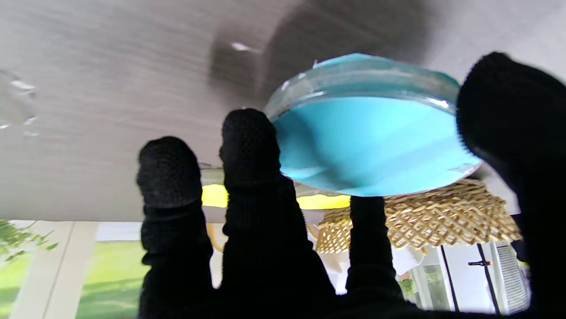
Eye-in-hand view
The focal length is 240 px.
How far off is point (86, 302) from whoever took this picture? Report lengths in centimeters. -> 43.4 centimeters.
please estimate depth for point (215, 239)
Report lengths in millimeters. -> 578 millimeters.
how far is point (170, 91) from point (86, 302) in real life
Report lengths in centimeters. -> 53.6 centimeters.
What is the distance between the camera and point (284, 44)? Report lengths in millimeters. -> 93 millimeters.
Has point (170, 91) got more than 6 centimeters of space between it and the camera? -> Yes.
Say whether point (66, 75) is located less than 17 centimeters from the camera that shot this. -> Yes.
